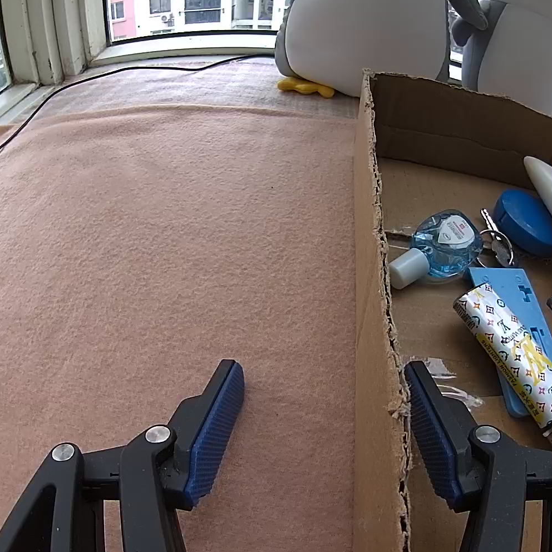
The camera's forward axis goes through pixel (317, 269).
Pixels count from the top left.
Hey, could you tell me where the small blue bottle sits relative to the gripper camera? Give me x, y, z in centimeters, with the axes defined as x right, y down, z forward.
6.0, -1.6, 15.4
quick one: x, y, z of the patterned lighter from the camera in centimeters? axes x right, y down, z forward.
8.5, 4.4, 10.6
